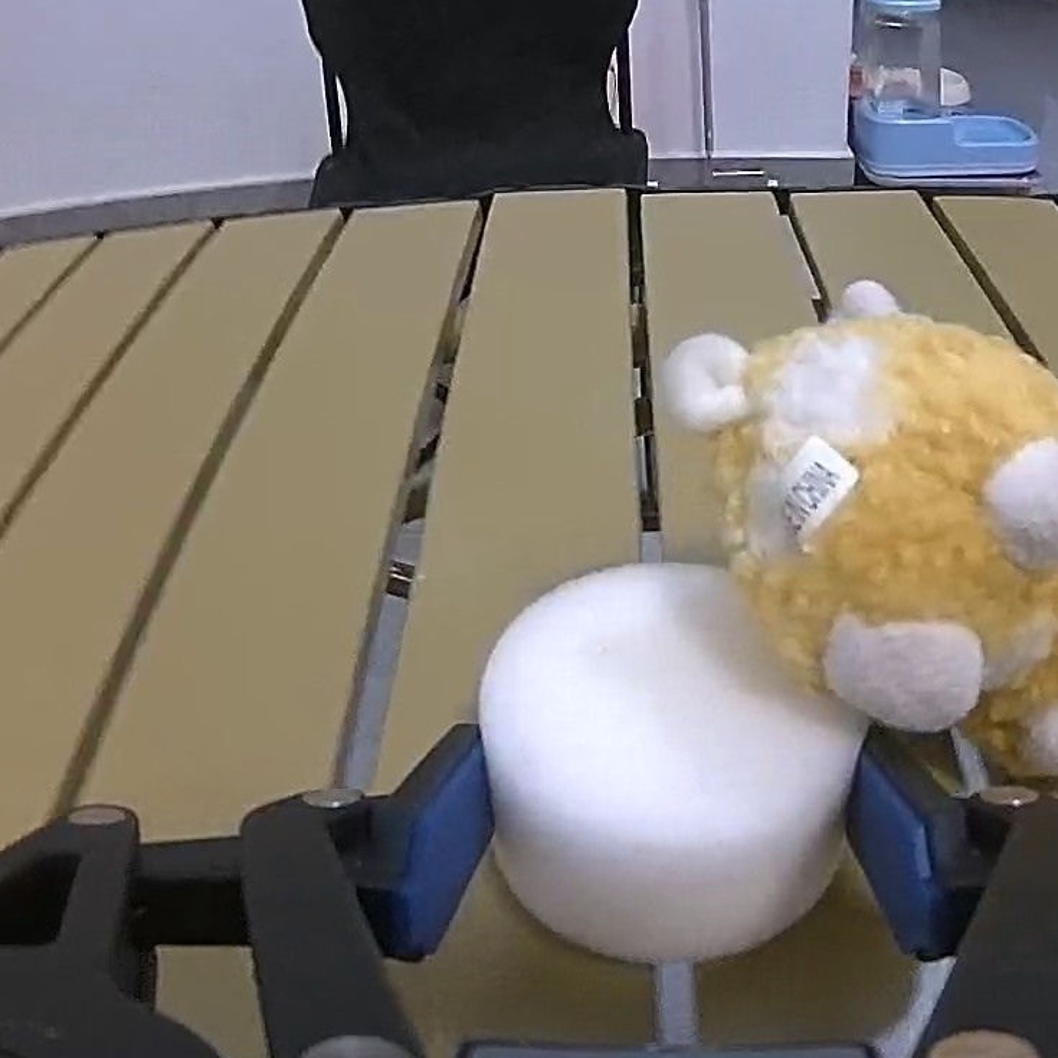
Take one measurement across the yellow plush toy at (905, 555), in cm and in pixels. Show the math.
Real size: about 5.3 cm
Opposite edges: (815, 687), (1037, 364)
Apparent size = sqrt((1037 - 815)^2 + (687 - 364)^2) = 392 px
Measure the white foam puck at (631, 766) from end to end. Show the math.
Real size: about 4.8 cm
Opposite edges: (489, 783), (860, 740)
Apparent size = sqrt((860 - 489)^2 + (783 - 740)^2) = 373 px
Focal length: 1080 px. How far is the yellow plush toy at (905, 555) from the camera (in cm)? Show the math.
Distance from the camera = focal length * real size / apparent size = 1080 * 5.3 / 392 = 14.6 cm
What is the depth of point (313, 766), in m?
0.193
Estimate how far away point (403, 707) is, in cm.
20.7
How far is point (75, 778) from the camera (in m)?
0.187
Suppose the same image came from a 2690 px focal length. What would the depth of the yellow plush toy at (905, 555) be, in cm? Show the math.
Distance from the camera = focal length * real size / apparent size = 2690 * 5.3 / 392 = 36.4 cm
